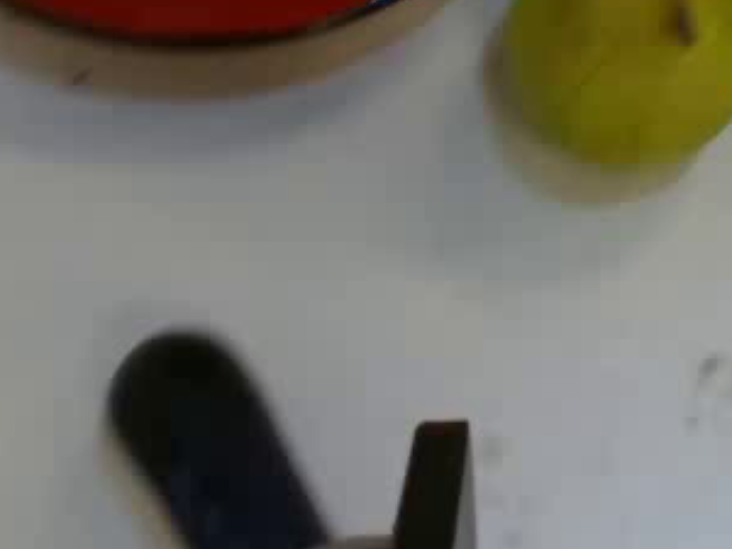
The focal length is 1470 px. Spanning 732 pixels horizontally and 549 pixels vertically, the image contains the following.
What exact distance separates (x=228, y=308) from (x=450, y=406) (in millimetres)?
75

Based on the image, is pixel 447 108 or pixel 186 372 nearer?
pixel 186 372

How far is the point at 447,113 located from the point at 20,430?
162 mm

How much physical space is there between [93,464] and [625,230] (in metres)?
0.176

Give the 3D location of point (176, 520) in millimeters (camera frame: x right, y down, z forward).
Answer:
(-50, 66, 412)

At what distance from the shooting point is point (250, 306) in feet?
1.510

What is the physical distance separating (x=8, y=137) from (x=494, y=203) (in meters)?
0.154

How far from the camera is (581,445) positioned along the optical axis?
1.451ft

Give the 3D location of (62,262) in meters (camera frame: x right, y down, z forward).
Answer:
(-0.092, -0.004, 0.467)

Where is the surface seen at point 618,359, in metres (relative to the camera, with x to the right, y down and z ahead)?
(0.077, 0.027, 0.450)

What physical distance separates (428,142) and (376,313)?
0.060 m

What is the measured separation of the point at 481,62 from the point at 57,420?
17.3 cm

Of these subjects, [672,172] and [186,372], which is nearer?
[186,372]

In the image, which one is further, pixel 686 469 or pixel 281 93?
pixel 281 93

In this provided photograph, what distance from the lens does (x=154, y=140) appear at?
479 millimetres

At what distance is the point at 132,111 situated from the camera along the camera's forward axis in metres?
0.482

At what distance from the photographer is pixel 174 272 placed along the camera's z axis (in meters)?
0.465

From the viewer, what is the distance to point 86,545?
440 millimetres

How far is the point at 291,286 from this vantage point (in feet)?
1.514

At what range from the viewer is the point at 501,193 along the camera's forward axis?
46.8cm

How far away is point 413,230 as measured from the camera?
0.466 meters
